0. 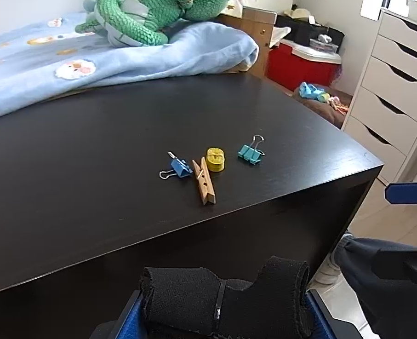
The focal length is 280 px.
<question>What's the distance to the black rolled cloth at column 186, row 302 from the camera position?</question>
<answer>96 mm</answer>
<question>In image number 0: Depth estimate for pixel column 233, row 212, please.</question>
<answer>267 mm</answer>
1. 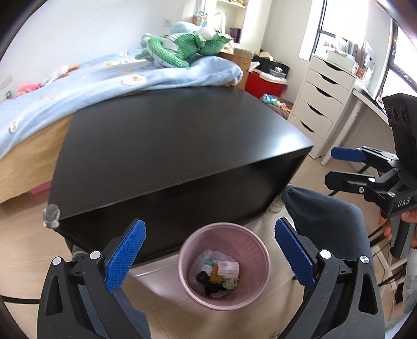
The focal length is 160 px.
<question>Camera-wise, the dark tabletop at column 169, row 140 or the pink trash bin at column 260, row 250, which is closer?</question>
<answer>the dark tabletop</answer>
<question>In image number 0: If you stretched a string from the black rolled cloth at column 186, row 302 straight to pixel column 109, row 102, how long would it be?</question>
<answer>431 mm</answer>
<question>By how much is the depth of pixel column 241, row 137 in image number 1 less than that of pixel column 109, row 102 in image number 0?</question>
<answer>145 mm</answer>
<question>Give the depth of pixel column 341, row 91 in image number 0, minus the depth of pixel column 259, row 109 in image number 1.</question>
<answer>1209 mm</answer>
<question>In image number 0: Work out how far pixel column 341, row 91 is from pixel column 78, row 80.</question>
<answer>1617 mm</answer>
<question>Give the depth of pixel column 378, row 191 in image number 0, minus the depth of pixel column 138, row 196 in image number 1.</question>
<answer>806 mm</answer>
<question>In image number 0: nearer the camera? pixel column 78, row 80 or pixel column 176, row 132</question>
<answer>pixel column 176, row 132</answer>
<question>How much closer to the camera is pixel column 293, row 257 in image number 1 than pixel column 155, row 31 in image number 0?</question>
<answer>587 mm</answer>
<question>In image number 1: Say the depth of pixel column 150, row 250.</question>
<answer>415 mm</answer>
